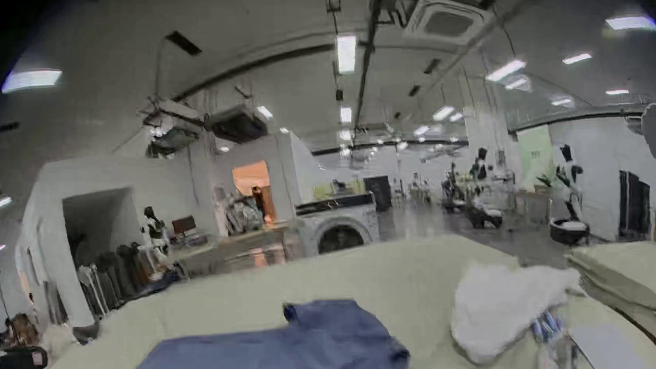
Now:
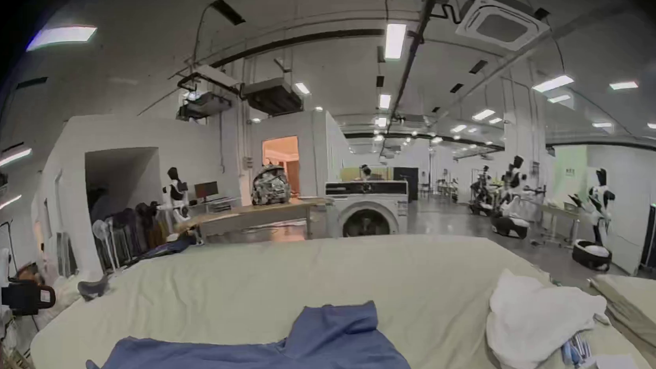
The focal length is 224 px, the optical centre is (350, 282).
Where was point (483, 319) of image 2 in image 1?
[448, 312]
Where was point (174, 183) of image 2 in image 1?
[151, 222]
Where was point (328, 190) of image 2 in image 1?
[298, 212]
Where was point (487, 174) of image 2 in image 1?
[455, 170]
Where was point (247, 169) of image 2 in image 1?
[220, 200]
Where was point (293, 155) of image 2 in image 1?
[264, 179]
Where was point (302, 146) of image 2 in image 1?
[272, 169]
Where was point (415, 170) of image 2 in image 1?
[385, 178]
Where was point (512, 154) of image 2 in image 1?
[476, 146]
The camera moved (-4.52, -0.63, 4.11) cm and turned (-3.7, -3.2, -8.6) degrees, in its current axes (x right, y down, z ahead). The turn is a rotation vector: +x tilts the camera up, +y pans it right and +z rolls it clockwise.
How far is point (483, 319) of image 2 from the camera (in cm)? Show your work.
Same point in image 1: (448, 312)
Lens distortion: too large to triangulate
Depth by eye ≈ 42.3 cm
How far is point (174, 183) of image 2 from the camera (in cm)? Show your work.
Same point in image 1: (151, 222)
Lens distortion: too large to triangulate
Depth by eye ≈ 283.2 cm
